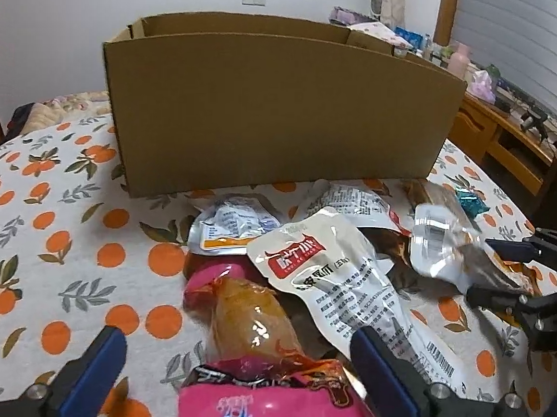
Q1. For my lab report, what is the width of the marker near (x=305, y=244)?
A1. No marker visible

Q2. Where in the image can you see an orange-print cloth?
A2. (x=17, y=264)

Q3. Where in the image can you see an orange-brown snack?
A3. (x=249, y=317)

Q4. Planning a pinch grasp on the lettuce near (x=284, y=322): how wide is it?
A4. Not found

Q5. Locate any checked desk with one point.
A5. Not in view

